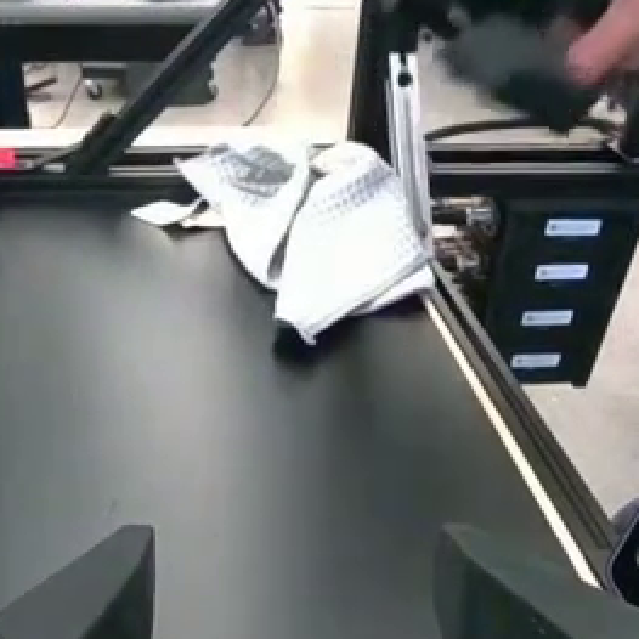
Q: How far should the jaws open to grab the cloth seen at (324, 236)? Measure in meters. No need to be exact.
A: about 0.12m
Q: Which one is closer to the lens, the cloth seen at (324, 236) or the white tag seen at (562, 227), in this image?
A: the cloth
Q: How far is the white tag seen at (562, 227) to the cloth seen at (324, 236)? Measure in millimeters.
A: about 270mm
